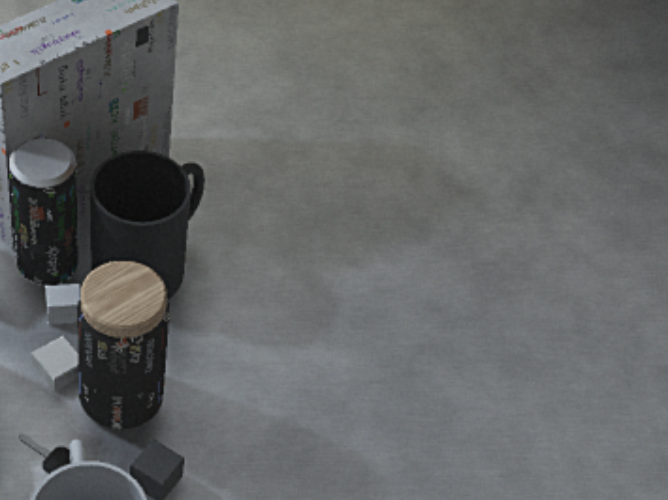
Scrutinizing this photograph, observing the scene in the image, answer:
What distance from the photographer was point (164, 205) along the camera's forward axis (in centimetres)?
113.9

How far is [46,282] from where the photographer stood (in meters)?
1.124

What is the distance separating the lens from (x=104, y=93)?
42.93 inches

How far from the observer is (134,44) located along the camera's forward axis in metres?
1.076

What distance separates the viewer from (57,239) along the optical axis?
1085 mm

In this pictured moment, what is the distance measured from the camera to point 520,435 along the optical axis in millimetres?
1104

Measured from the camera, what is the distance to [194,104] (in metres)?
1.298

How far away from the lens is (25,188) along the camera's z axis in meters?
1.036

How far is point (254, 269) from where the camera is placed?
1.176m
